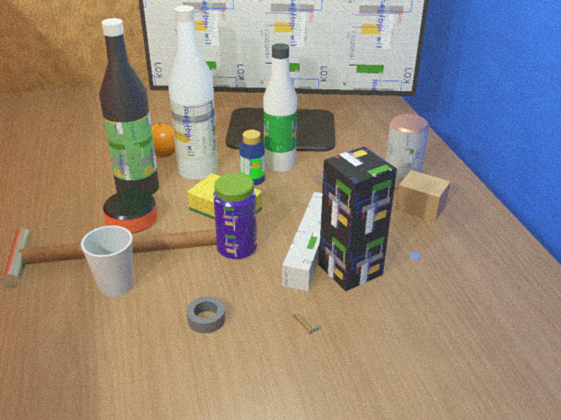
Input: The bottle located at column 280, row 114: more than 80 cm from the lens or not?
Output: yep
Input: Which one is more in the foreground, pixel column 415, row 343 or the can located at column 131, row 210?
Output: pixel column 415, row 343
Input: Find the real distance, not the image one, between the hammer located at column 74, row 252 and the box located at column 355, row 216.
Output: 42.8 cm
Input: I'm wondering how far pixel column 252, row 163 is from the bottle located at column 280, row 114.
Output: 9.9 cm
